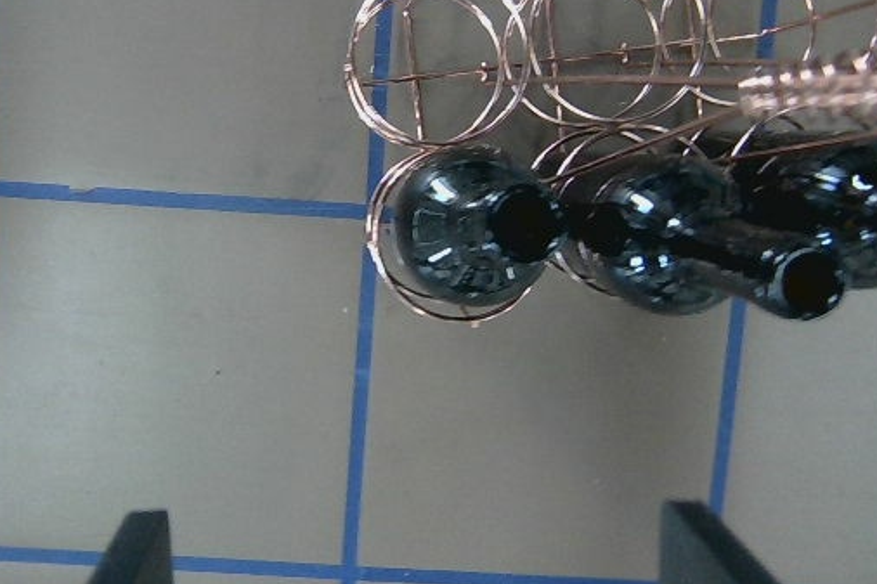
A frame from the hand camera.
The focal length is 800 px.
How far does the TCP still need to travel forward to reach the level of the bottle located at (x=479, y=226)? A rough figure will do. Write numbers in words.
One hundred one millimetres.
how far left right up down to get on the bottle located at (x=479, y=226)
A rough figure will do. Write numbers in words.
Twenty-nine millimetres to the right, fifty millimetres up.
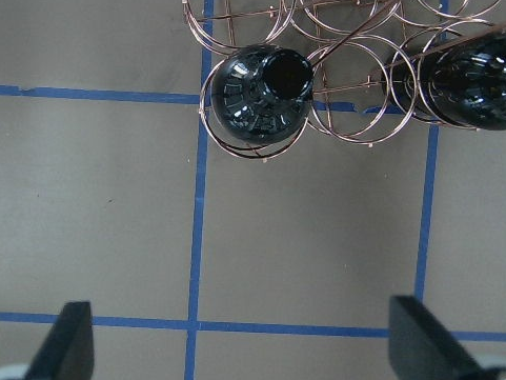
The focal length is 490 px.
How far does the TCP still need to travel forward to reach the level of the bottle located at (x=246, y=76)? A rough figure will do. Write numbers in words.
One hundred forty-eight millimetres.
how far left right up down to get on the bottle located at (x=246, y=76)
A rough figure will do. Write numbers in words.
Sixteen millimetres to the right, seventy-eight millimetres up.
